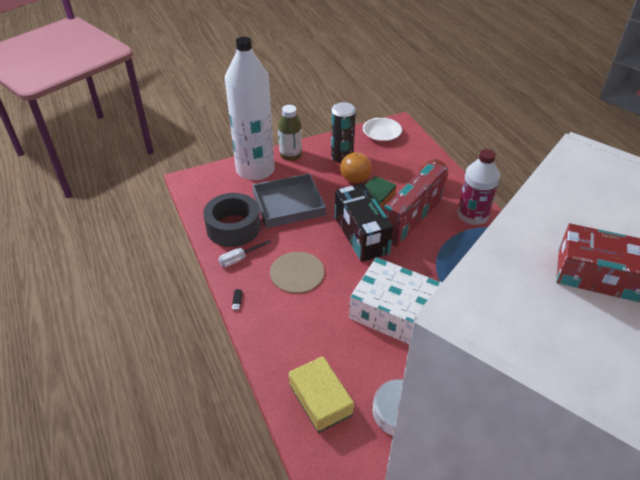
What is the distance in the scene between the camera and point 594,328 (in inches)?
21.01

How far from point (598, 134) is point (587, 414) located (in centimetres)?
245.6

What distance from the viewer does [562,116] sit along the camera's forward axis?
8.974ft

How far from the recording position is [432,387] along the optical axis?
0.580 meters

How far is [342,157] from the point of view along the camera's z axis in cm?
138.5

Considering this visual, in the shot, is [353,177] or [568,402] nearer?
[568,402]

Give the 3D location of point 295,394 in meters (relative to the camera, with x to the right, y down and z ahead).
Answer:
(-0.039, 0.247, 0.973)

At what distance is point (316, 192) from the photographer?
1303mm

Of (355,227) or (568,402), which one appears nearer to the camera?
(568,402)

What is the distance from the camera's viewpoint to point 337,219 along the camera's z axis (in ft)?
4.120

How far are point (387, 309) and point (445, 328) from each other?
1.615ft

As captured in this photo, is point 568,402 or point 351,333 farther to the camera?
point 351,333

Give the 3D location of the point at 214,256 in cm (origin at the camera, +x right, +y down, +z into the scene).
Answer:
(-20.7, 3.2, 119.4)

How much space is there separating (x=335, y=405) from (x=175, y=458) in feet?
2.814

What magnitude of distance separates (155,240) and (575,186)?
68.51 inches

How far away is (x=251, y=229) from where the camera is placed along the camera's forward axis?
3.950ft

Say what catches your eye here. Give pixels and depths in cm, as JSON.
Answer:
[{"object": "box", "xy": [363, 222], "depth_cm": 115.1}, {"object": "coaster", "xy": [297, 272], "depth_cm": 115.9}]

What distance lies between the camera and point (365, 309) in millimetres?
1045
